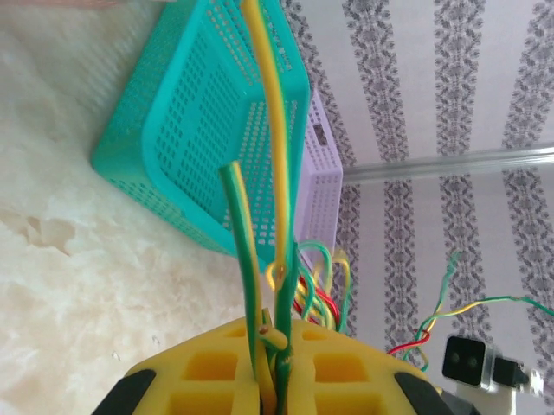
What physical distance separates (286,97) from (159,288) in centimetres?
35.8

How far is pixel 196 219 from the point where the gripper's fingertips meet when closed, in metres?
0.189

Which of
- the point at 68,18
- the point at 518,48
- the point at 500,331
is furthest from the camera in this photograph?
the point at 500,331

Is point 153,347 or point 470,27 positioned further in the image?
point 470,27

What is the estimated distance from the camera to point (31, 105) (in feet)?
0.852

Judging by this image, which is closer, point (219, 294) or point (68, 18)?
point (68, 18)

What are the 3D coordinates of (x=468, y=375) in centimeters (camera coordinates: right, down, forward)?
(17.4, 14.6, 29.7)

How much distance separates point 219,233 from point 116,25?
0.237 metres

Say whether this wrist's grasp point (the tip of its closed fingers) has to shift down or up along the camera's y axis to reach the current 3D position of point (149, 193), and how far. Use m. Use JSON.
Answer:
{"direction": "up", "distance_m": 0.049}

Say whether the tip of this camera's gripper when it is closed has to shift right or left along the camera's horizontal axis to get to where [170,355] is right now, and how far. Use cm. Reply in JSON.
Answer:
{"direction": "left", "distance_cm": 2.1}

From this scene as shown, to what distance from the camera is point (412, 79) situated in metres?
0.657

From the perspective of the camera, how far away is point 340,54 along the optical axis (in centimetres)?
62.9

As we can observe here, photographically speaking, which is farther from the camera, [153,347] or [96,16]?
[153,347]

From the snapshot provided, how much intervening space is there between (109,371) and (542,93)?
0.833 metres

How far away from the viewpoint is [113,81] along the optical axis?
0.331m

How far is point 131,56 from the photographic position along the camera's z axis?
35.3cm

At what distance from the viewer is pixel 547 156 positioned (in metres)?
0.754

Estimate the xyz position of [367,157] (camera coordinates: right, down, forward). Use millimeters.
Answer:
(254, -139, 898)

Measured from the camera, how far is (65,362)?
271mm

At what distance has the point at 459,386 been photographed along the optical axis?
307 mm

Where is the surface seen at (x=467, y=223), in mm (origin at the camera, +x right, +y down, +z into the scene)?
(452, 30, 781)

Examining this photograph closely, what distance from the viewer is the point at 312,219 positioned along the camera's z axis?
2.595ft

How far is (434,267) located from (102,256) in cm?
70.3

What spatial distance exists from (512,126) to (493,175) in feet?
0.409

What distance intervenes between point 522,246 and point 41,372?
842 millimetres

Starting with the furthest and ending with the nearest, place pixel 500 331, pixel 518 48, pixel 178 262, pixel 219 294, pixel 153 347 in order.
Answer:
pixel 500 331 > pixel 518 48 > pixel 219 294 > pixel 178 262 > pixel 153 347

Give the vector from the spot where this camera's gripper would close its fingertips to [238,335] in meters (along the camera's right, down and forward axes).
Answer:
(-0.009, -0.005, -0.014)
